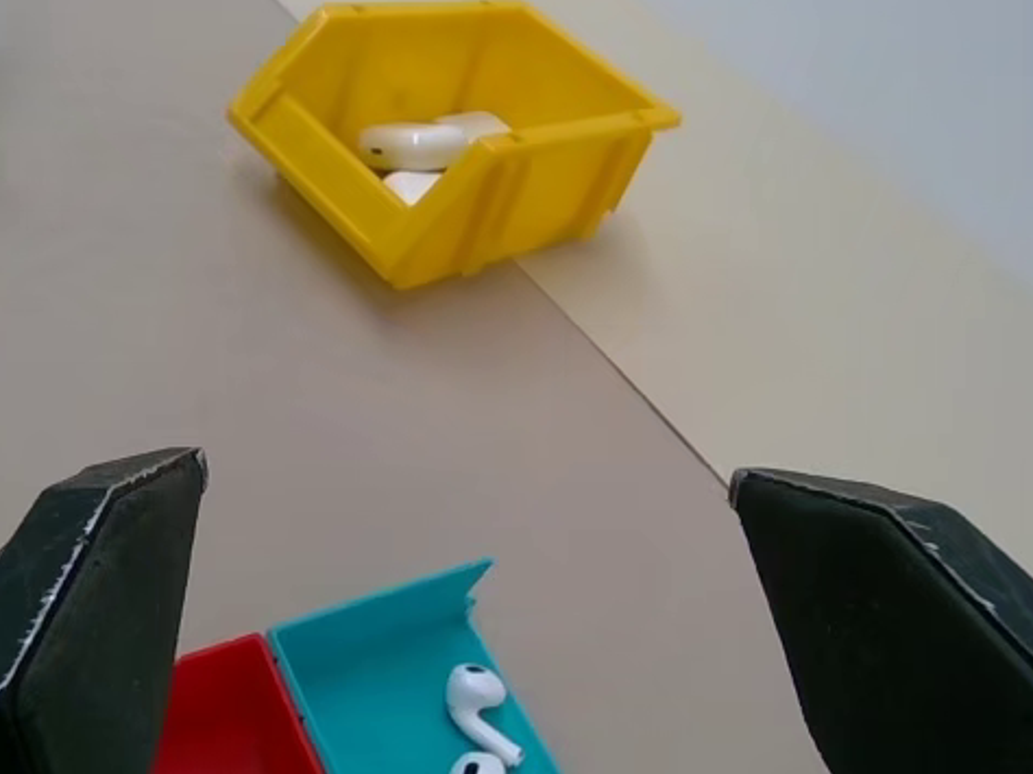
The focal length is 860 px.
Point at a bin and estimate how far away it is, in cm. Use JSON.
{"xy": [545, 147], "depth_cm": 35.5}
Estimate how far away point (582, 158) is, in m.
0.385
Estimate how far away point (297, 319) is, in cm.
34.4
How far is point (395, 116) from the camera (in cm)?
43.8
